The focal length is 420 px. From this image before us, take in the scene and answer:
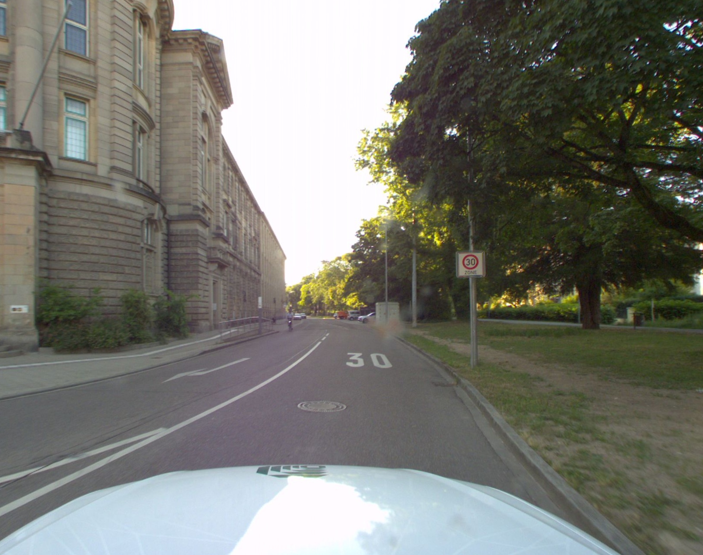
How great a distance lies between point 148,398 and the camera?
686 centimetres

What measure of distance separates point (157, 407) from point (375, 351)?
1081 cm

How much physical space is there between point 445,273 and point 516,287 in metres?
13.8

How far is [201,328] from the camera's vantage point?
2317 cm

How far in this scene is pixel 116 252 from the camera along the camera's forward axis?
16.6m

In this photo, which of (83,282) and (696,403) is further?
(83,282)

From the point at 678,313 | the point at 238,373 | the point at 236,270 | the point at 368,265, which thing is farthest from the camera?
the point at 368,265

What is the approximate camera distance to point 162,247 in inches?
821

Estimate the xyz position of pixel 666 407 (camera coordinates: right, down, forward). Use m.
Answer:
(4.40, 1.87, 6.72)

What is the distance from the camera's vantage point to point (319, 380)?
9286 mm

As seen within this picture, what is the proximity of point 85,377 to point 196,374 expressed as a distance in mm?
2677

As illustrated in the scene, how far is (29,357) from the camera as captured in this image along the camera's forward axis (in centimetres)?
1234

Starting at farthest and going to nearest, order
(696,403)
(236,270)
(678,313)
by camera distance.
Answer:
(236,270)
(678,313)
(696,403)

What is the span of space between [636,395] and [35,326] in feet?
55.5

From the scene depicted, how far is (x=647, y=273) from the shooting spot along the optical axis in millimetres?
20711

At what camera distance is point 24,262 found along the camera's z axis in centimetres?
1308

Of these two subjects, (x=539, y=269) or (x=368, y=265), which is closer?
(x=539, y=269)

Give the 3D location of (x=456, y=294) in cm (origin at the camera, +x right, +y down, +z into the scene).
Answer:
(847, 146, 3735)

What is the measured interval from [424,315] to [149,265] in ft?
115

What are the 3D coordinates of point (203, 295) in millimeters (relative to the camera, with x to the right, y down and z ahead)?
(-8992, 1068, 24322)

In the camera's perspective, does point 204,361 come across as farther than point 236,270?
No

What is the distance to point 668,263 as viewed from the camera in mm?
22200

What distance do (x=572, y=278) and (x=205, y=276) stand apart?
62.4 ft
